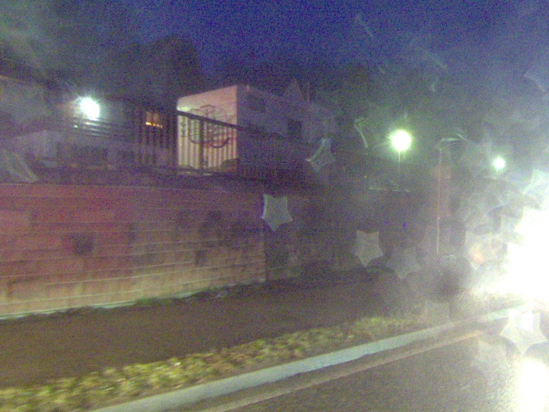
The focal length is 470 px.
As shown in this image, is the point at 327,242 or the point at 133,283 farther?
the point at 327,242

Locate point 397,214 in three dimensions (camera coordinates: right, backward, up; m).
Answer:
(3.98, -14.83, -0.25)

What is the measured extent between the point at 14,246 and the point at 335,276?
246 inches

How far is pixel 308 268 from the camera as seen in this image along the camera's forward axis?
33.6 feet

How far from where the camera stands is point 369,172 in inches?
546

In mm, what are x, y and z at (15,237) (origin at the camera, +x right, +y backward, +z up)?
(-3069, -5883, -358)

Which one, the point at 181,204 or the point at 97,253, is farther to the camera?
the point at 181,204

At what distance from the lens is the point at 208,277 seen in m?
7.86

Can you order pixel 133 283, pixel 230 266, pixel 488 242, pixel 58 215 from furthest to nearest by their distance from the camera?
1. pixel 488 242
2. pixel 230 266
3. pixel 133 283
4. pixel 58 215

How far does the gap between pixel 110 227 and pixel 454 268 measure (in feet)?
25.0

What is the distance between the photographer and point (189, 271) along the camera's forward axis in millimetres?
7506

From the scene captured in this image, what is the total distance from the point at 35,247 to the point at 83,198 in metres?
0.79

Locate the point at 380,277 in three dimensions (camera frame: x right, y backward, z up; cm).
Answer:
(211, -915, -137)

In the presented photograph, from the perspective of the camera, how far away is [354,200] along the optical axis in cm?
1250

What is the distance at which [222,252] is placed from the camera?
8.13m

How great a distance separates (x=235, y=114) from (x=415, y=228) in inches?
304

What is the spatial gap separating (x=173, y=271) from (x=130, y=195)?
1.31m

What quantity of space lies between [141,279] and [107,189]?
1282 mm

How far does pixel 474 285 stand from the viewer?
26.8 ft

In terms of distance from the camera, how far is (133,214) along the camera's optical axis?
667 cm

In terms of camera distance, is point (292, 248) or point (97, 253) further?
point (292, 248)

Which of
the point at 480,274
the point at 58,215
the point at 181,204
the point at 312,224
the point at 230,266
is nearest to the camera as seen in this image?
the point at 58,215

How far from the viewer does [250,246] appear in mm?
8737
